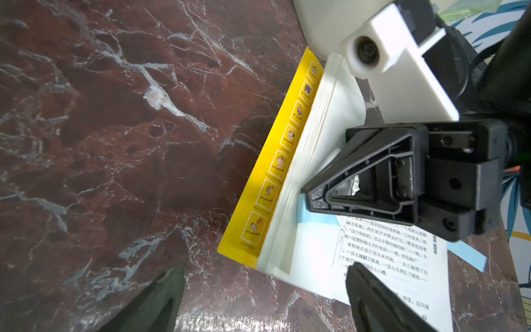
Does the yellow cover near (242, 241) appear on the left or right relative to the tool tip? I'd say left.
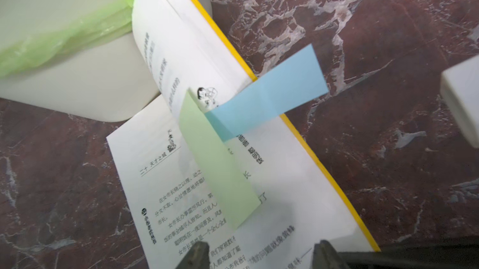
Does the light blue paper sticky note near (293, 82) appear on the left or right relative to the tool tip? I'd say right.
